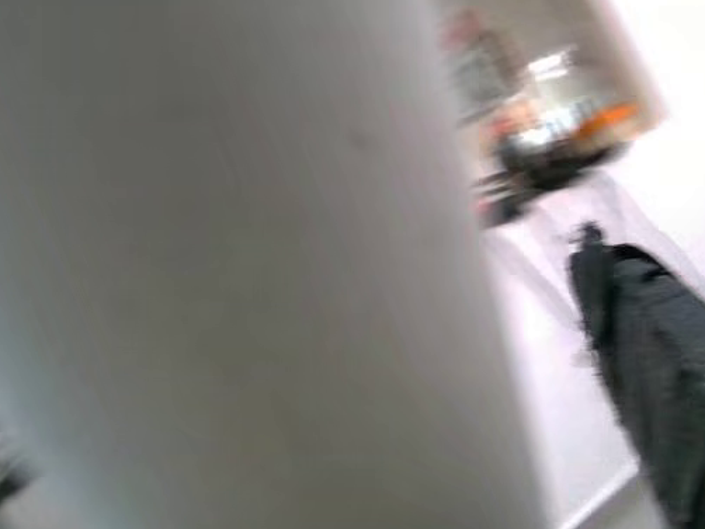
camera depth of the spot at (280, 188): 0.070 meters.
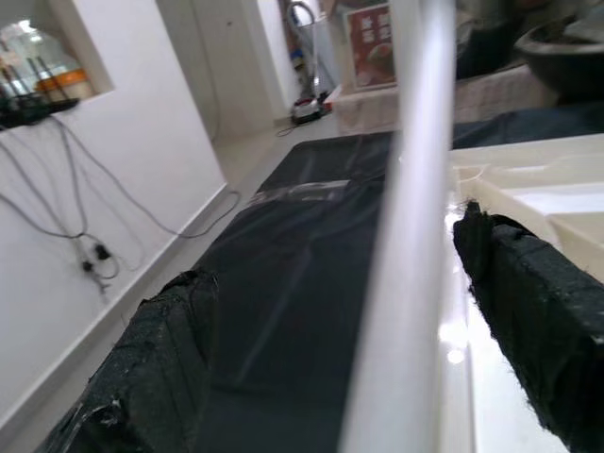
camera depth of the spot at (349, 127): 1.070 meters.
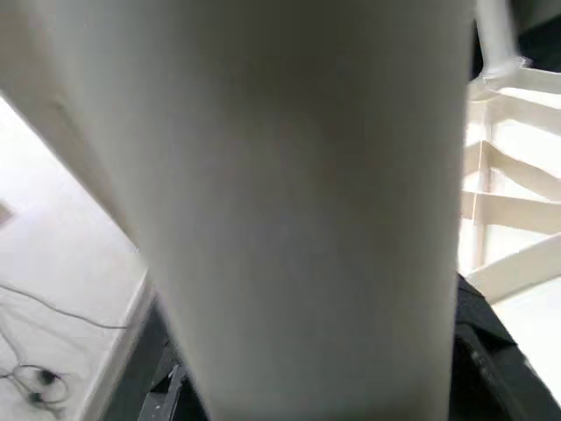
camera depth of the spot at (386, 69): 0.041 meters.
